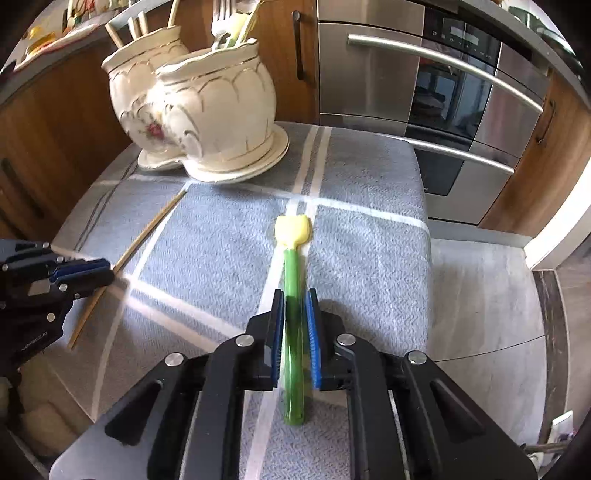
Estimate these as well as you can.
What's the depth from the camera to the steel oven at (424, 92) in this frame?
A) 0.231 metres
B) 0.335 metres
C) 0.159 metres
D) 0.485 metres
B
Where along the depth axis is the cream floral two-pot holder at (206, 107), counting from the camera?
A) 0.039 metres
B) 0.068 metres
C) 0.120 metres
C
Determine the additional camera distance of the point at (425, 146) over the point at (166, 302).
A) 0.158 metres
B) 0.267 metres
B
